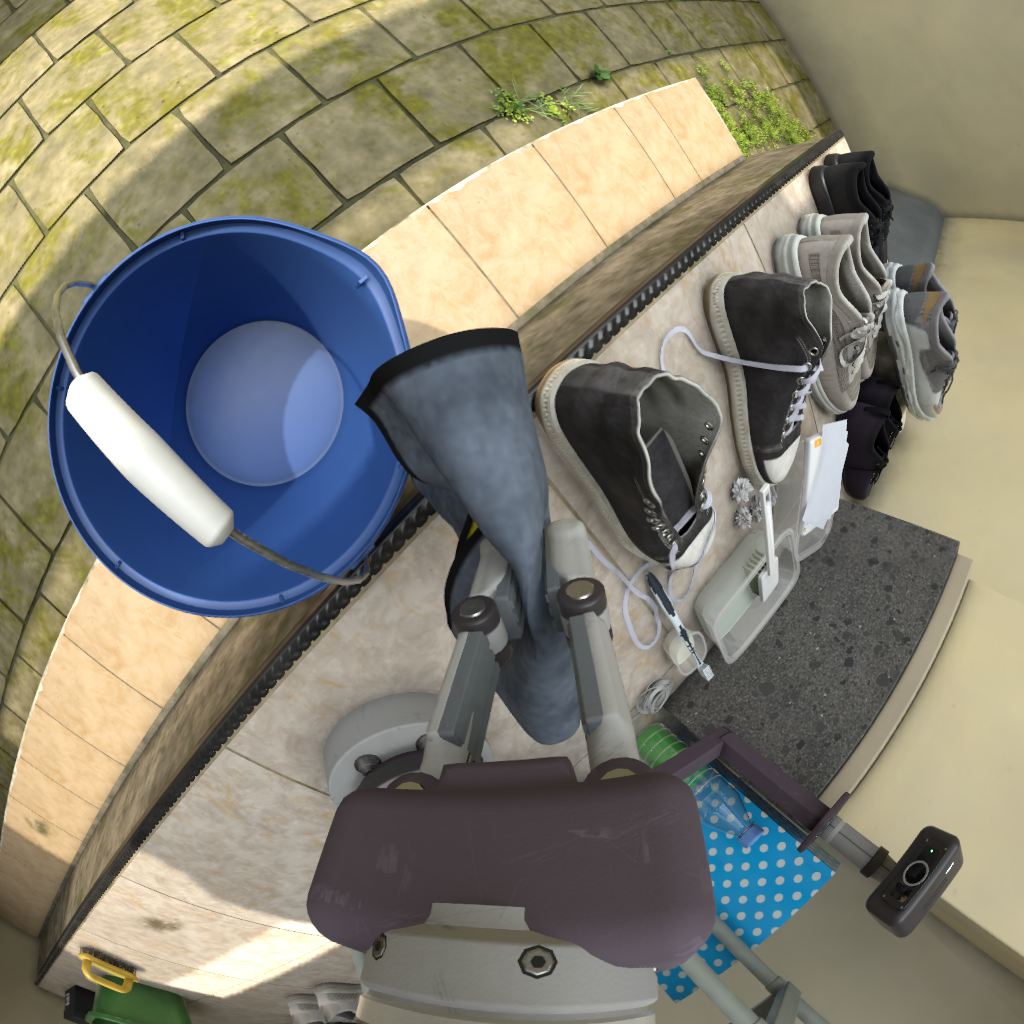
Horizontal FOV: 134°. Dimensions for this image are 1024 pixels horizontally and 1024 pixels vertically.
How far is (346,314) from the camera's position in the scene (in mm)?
319

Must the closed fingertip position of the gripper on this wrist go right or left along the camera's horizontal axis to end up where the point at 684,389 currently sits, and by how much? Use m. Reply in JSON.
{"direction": "right", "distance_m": 0.110}

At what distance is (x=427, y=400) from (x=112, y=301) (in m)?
0.29

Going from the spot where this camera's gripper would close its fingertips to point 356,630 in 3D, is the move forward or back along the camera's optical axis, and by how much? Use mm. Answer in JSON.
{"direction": "forward", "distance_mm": 216}

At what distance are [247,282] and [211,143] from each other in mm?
528

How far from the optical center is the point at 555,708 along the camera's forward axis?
0.13 metres

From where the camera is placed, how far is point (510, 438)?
0.10 meters

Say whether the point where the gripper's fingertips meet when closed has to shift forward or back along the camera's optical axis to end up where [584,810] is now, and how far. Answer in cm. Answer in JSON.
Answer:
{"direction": "back", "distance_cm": 8.2}

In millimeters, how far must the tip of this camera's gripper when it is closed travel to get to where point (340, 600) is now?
256

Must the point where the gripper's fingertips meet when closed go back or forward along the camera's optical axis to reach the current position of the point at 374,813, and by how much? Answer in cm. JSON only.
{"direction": "back", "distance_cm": 7.7}

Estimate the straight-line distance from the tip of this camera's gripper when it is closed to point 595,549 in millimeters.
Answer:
306

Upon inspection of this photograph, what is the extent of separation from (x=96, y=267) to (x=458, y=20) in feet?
2.81

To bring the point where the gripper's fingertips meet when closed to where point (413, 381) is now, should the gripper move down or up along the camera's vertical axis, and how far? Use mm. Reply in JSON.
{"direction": "up", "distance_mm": 50}

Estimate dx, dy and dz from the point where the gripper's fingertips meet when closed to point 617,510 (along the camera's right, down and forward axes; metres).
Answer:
(0.086, -0.020, 0.250)

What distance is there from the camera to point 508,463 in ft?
0.34

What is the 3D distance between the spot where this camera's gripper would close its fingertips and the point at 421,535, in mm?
232

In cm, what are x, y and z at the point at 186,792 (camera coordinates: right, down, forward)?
(-34.7, 29.9, 30.7)

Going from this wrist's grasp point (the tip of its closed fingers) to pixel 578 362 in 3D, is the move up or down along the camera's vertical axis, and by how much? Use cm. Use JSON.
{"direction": "up", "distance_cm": 13.6}

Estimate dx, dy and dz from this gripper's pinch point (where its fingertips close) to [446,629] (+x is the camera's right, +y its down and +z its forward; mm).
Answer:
(-66, 87, 253)

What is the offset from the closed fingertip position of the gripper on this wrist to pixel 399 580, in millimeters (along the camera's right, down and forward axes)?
(-99, 38, 221)
